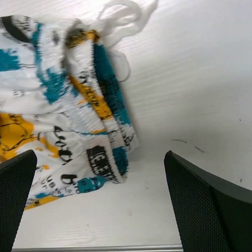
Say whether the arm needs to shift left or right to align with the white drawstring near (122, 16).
right
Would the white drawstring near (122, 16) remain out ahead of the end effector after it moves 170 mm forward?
No
